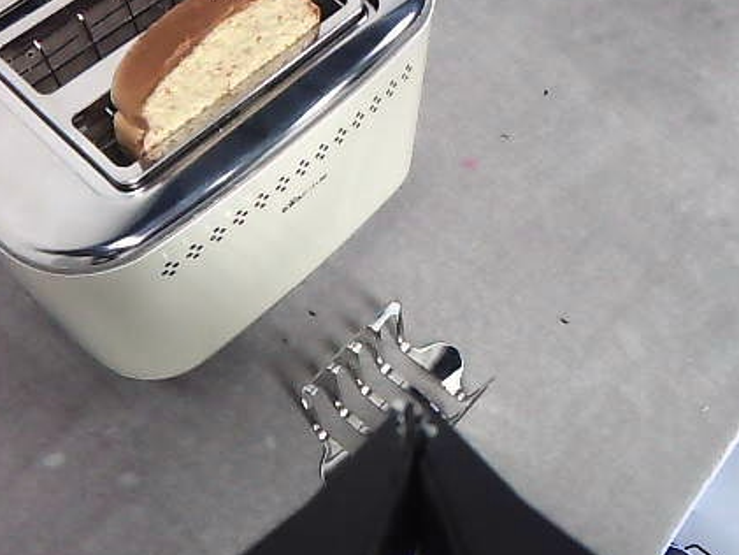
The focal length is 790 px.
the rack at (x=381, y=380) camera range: 50.4cm.
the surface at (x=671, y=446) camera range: 49.0cm.
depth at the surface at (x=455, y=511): 9.3cm.
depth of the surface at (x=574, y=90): 60.7cm.
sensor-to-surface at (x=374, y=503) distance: 9.6cm.
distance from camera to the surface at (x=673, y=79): 61.3cm.
